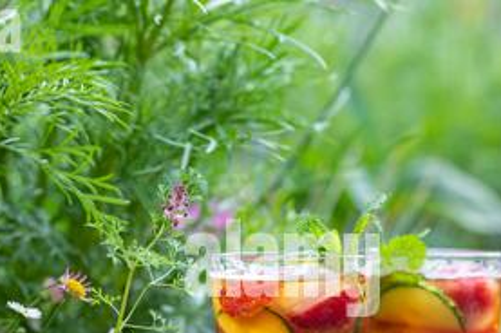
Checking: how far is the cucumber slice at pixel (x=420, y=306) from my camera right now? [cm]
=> 118.0 cm
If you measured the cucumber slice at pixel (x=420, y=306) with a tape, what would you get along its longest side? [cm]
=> 4.7 cm
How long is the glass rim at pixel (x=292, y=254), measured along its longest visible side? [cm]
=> 9.0 cm
